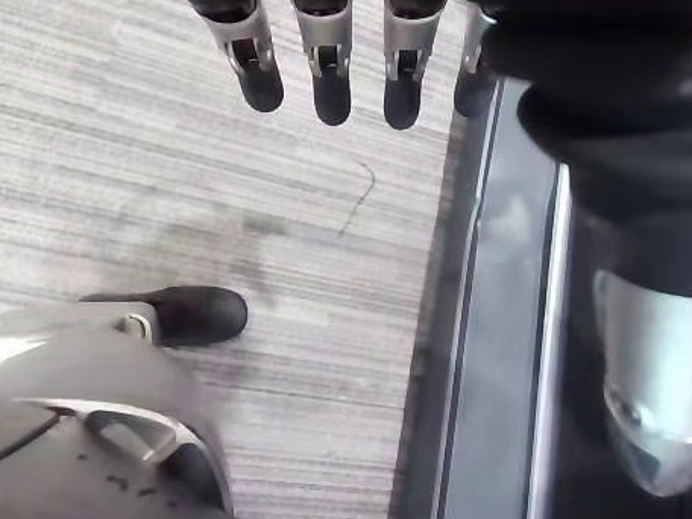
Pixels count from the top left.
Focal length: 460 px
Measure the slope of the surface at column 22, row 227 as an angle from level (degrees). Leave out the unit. 0
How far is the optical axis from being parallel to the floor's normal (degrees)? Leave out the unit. 13
